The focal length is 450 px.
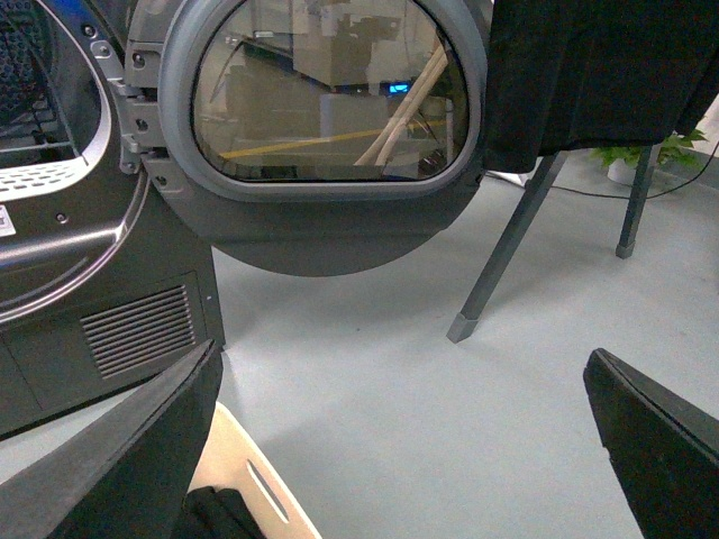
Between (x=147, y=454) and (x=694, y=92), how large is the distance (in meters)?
0.98

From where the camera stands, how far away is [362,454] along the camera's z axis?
2.272 feet

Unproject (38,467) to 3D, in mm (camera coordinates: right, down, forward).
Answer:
(-44, 26, 61)

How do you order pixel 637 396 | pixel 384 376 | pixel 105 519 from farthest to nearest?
1. pixel 384 376
2. pixel 637 396
3. pixel 105 519

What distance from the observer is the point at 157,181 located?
0.57m

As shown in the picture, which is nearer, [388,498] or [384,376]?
[388,498]

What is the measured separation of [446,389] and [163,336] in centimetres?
50.7

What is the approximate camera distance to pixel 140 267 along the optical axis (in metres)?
0.68

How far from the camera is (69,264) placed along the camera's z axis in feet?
2.02

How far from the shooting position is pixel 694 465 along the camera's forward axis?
0.07 m

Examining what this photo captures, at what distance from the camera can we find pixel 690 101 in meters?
0.77

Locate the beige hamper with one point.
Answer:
(255, 486)

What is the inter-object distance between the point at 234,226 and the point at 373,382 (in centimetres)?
38.5

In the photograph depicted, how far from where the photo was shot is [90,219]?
1.988ft

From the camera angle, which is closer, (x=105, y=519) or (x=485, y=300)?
(x=105, y=519)

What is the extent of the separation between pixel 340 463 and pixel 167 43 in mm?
594

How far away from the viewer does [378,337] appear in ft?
3.08

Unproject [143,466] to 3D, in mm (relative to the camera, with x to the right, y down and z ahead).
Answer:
(-34, 30, 70)
